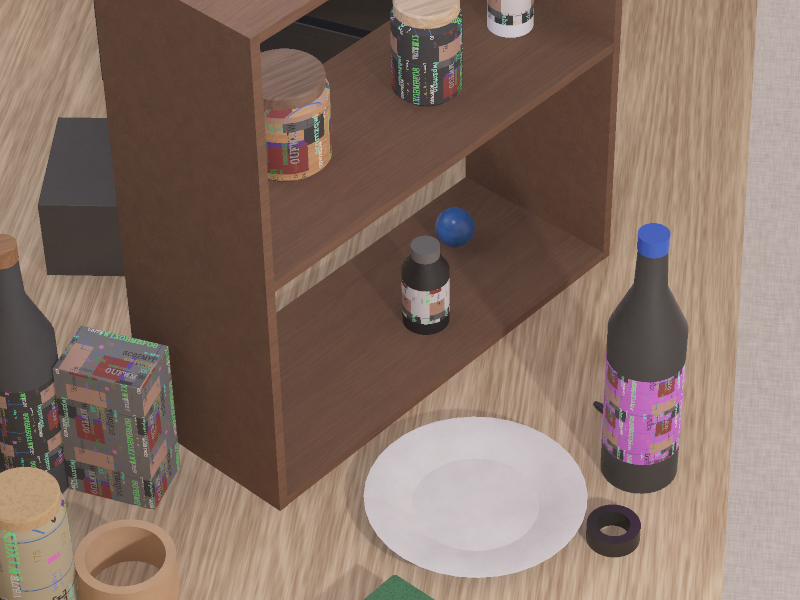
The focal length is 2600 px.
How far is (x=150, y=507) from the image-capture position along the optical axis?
253.6 cm

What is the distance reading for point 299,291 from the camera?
9.112 ft

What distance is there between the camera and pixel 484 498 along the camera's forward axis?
99.94 inches

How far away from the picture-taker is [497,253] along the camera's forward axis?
2803 millimetres

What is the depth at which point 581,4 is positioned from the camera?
2.621 m

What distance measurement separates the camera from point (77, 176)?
277.2 centimetres

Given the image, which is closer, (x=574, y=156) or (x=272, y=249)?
(x=272, y=249)

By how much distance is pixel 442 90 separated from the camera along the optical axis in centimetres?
252.7

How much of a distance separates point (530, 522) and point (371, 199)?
0.353 metres

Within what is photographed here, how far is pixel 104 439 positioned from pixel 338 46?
596 mm

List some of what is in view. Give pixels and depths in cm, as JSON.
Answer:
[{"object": "bottle", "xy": [644, 374], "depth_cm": 244.0}]

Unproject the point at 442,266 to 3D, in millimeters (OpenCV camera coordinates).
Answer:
(44, -34, 2666)

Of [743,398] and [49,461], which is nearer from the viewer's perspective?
[49,461]

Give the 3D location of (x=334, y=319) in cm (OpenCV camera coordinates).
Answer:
(-6.9, 2.0, 272.7)

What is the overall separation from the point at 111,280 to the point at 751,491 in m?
1.123

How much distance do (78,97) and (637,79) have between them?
655 millimetres

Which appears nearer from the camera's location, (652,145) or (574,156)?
(574,156)

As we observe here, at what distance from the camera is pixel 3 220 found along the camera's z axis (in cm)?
287.3
